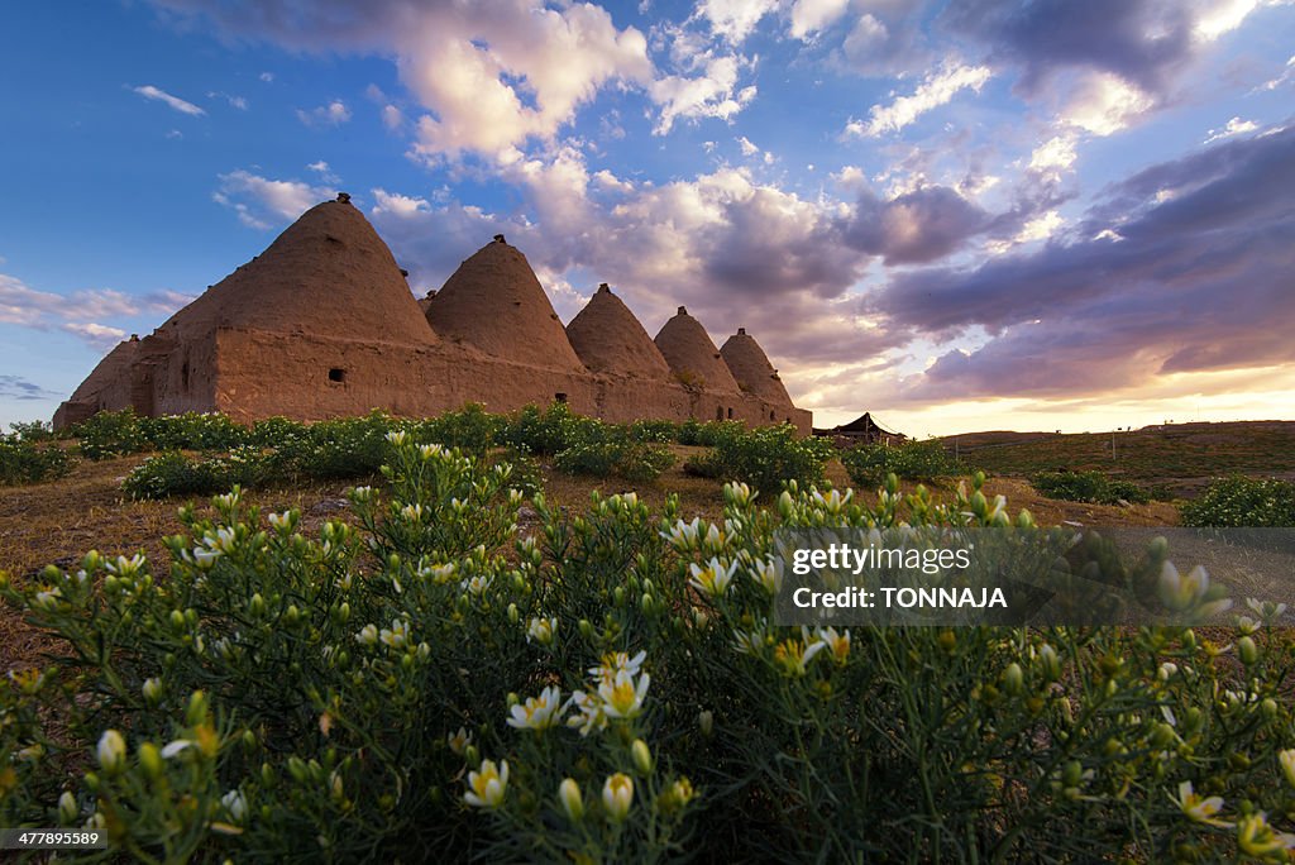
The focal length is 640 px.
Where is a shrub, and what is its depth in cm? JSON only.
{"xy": [202, 473], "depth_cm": 385.6}
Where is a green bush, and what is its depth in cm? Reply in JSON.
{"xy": [763, 457], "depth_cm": 460.5}
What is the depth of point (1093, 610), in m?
1.33
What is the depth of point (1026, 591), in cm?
135.9
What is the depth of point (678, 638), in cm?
151.5
